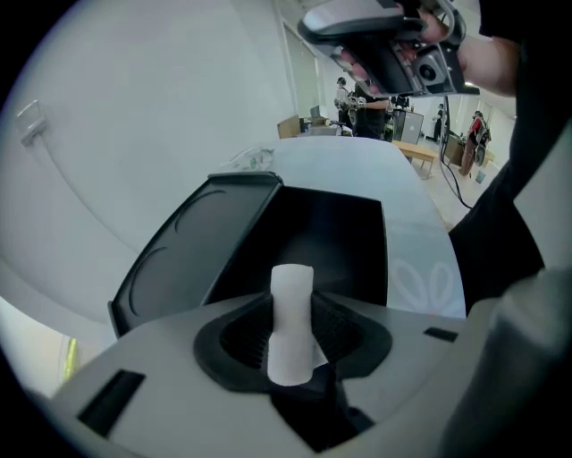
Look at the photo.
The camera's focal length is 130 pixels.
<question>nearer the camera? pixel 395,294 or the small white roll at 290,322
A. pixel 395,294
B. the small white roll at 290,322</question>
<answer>B</answer>
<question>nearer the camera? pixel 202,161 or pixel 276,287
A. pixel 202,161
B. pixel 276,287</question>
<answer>B</answer>
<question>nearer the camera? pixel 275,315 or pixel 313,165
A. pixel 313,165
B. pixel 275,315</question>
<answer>B</answer>
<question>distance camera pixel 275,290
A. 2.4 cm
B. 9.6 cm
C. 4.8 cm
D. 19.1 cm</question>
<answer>B</answer>
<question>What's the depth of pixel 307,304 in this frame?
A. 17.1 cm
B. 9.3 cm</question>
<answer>B</answer>
